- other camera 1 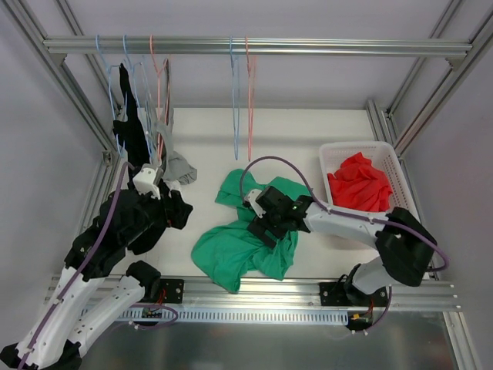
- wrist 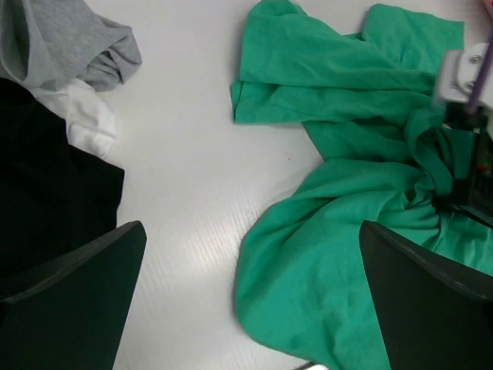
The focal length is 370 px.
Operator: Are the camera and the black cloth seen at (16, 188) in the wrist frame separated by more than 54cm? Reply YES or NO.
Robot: NO
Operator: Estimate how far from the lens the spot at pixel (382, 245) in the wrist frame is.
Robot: 12.4cm, roughly.
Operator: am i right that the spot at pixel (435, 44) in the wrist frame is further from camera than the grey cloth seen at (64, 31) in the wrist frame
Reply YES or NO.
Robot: YES
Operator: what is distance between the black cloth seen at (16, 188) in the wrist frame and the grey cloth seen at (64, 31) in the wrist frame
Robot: The distance is about 14.7cm.
